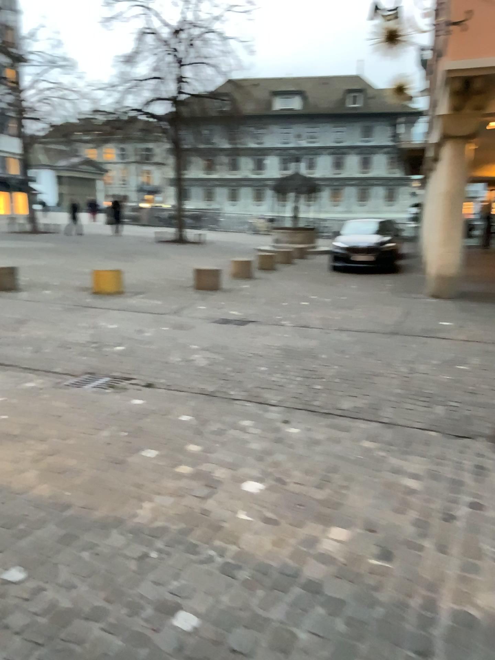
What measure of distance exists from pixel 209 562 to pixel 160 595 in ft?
0.84

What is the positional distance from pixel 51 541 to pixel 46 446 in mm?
1060

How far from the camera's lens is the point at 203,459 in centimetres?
312

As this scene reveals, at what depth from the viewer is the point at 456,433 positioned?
3582 millimetres

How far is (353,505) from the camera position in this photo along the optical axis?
8.65 feet

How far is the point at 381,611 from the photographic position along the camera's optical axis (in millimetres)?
1924

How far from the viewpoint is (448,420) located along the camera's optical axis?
3799mm

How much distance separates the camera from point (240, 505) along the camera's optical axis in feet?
8.55

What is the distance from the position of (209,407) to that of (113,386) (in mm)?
911

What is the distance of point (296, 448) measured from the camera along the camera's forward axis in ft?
10.8

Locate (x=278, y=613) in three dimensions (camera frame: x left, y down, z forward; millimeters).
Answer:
(-110, 997, 1890)

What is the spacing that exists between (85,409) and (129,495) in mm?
1363

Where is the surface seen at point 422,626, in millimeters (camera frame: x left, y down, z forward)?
(-593, 1021, 1853)

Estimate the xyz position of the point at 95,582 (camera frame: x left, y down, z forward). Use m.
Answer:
(0.56, 0.96, 2.03)

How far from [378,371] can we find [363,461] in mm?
1826

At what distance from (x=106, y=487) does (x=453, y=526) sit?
166 centimetres

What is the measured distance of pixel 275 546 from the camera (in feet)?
7.47

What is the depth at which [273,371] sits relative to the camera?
488 centimetres
